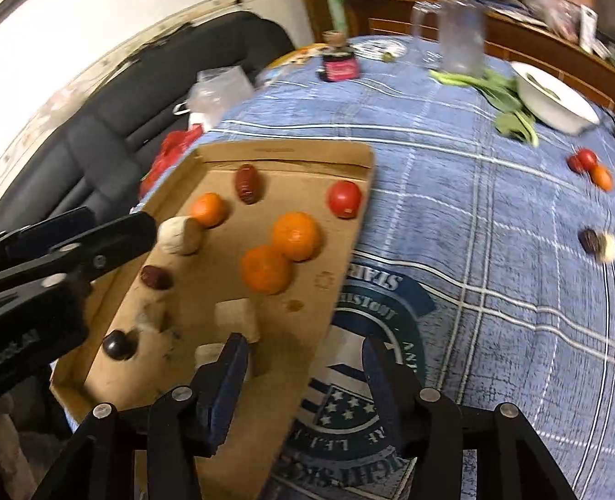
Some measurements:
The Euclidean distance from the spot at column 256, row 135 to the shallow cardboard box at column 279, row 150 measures 98 millimetres.
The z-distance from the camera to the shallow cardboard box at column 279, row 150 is 263 millimetres.
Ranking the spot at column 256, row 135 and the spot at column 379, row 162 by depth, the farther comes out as the spot at column 256, row 135.
